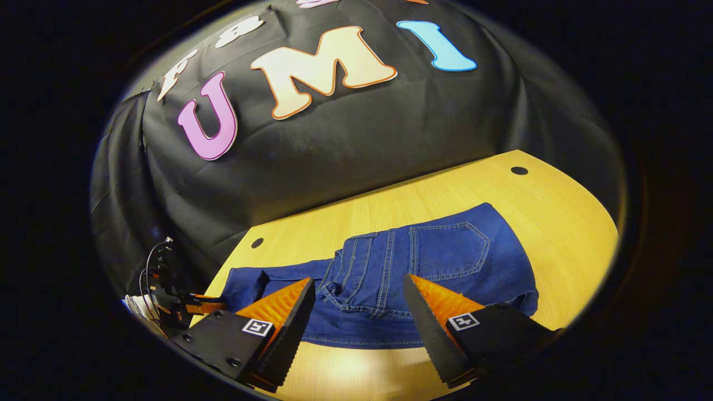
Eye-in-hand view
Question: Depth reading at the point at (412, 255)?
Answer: Roughly 25.2 cm.

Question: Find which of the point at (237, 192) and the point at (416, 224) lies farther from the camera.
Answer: The point at (237, 192) is further.

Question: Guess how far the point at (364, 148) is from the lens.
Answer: Roughly 47.2 cm from the viewpoint.

